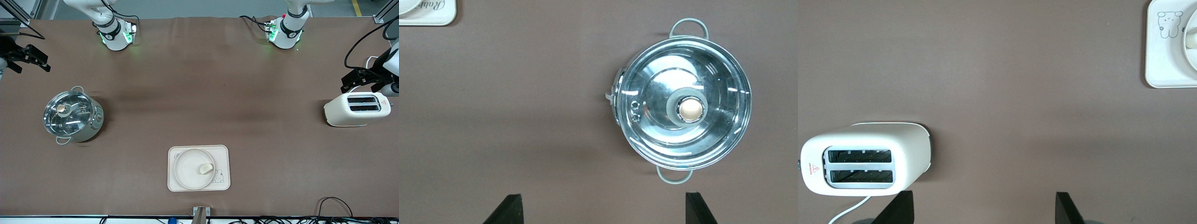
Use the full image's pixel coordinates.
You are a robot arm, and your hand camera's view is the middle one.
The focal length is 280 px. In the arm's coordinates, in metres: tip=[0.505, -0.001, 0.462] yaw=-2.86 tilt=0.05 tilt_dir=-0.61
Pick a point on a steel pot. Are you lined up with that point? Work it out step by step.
Steel pot: pixel (684, 107)
Spot straight below the gripper: (620, 114)
Offset right in the image ~ 0.106 m
Offset up in the image ~ 0.020 m
Image right, in the arm's axes = (cos(yaw), sin(yaw)) = (cos(-2.86), sin(-2.86)) = (-0.961, -0.278)
Image up, in the arm's axes = (-sin(yaw), cos(yaw)) = (0.278, -0.961)
Move = offset right * image right + offset up * image up = 0.106 * (-0.961, -0.278) + 0.020 * (0.278, -0.961) = (-0.096, -0.049) m
Goal = tip + move = (0.505, -0.001) + (-0.096, -0.049) = (0.409, -0.050) m
Distance to move = sqrt((-0.096)**2 + (-0.049)**2) = 0.108 m
Lined up (within 0.02 m)? 0.108 >= 0.02, so no
